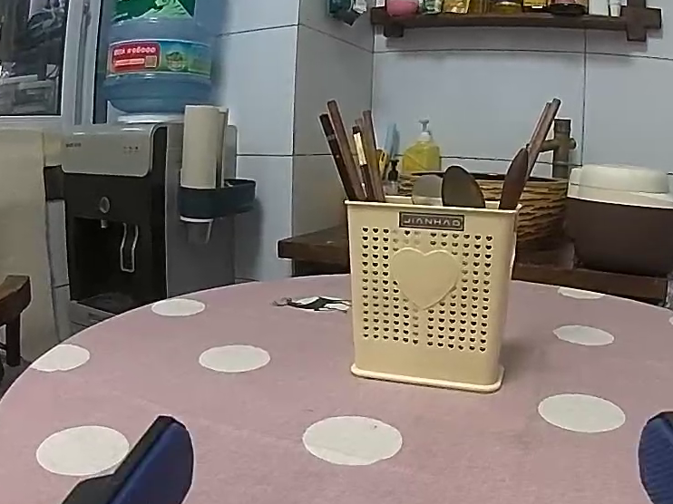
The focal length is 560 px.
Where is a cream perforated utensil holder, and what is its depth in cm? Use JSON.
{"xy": [426, 269], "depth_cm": 45.3}
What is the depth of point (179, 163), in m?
1.049
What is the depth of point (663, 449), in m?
0.099
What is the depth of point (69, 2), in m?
1.066
